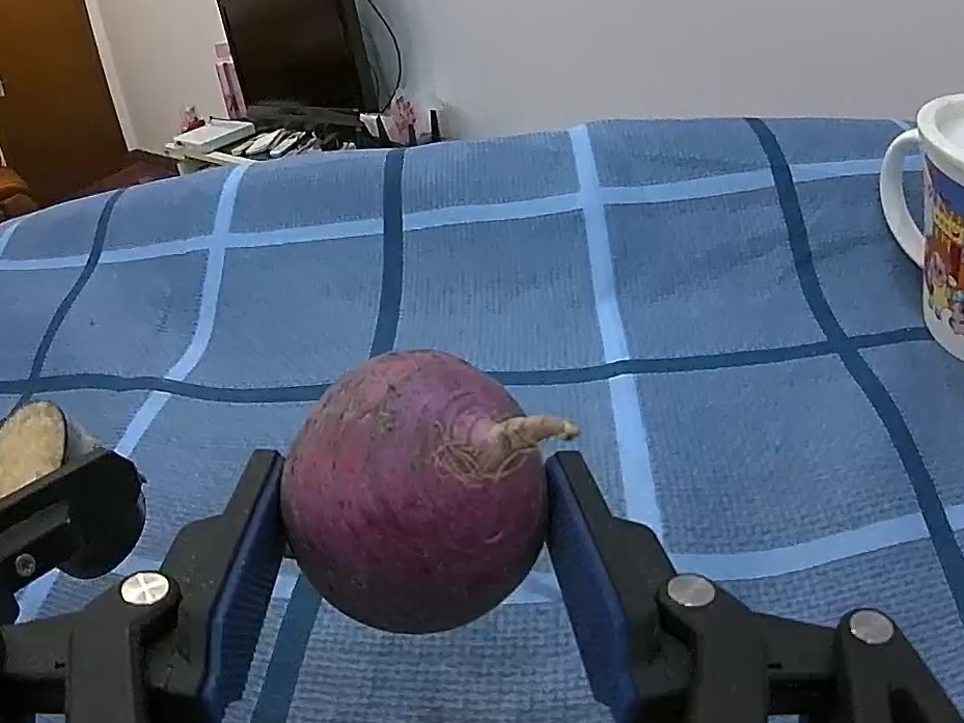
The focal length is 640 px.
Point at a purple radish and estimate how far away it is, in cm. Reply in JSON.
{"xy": [416, 491], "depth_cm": 9.1}
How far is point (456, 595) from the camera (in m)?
0.092
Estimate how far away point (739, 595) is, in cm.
14.8
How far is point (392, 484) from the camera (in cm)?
9.2
